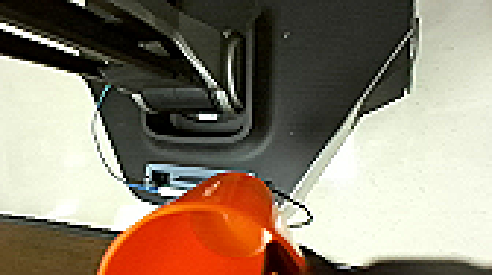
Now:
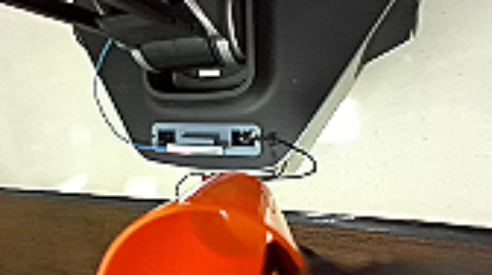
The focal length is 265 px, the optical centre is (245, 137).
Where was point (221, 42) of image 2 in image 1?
[220, 93]
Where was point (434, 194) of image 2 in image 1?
[433, 249]
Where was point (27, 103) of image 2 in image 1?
[26, 128]
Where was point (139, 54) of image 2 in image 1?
[139, 97]
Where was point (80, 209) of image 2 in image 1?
[65, 240]
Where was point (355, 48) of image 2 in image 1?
[353, 103]
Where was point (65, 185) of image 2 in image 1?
[53, 213]
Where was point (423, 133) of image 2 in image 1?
[420, 184]
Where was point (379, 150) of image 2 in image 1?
[376, 199]
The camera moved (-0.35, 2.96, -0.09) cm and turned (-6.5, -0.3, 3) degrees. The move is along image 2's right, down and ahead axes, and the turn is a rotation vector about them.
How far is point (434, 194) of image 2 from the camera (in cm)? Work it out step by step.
In image 1: (433, 249)
Lens distortion: small
With the camera's turn undone = (433, 249) rotated by (6.5, 0.3, -3) degrees = (433, 206)
Disparity in y = 206 - 194 = 12 px
Pixels from centre = 206 - 137 = 69 px
Depth = (focal length * move down - pixels from centre * move ahead) / disparity = (265 * 2.96 - 69 * (-0.09)) / 12 = (784.4 - (-6.21)) / 12 = 790.61 / 12 = 65.9 cm
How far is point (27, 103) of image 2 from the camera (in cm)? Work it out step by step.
In image 1: (26, 128)
Lens distortion: small
With the camera's turn undone = (26, 128) rotated by (6.5, 0.3, -3) degrees = (26, 109)
Disparity in y = 109 - 103 = 6 px, too small to triangulate
Estimated depth ≈ 120.3 cm
